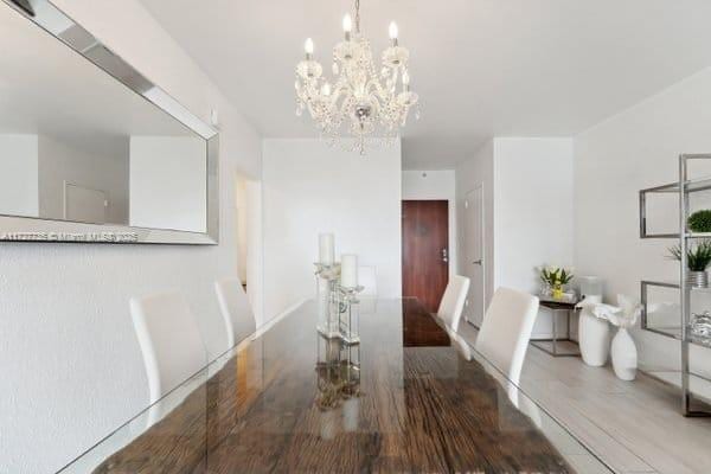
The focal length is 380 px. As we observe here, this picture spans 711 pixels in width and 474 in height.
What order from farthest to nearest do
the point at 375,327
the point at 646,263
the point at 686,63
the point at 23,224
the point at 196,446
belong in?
1. the point at 646,263
2. the point at 686,63
3. the point at 375,327
4. the point at 23,224
5. the point at 196,446

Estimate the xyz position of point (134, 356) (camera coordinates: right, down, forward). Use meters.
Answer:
(-1.10, 0.59, 1.87)

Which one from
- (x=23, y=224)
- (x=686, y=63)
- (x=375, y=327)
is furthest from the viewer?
(x=686, y=63)

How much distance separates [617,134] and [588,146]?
49 cm

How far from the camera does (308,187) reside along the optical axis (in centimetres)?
439

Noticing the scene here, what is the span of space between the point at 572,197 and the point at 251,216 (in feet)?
12.4

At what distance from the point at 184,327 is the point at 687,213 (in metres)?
3.32

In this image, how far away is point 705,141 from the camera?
268 centimetres

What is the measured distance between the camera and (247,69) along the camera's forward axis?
262cm

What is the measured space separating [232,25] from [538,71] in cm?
208

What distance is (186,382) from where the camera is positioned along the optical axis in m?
1.08

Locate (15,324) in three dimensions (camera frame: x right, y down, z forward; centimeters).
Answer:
(-111, 29, 123)

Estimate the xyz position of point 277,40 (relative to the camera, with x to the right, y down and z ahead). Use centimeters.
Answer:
(-46, -117, 224)

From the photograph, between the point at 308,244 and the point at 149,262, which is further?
the point at 308,244

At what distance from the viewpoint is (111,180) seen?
1.68 metres

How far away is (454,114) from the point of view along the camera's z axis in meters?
3.58

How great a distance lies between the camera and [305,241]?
4379 mm

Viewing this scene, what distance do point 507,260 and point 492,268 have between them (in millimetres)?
208

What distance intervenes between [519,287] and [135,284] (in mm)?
3946

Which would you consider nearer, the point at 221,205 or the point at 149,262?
the point at 149,262

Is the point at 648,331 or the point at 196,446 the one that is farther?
the point at 648,331

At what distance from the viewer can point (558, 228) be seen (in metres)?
4.41

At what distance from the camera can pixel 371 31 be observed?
214 centimetres
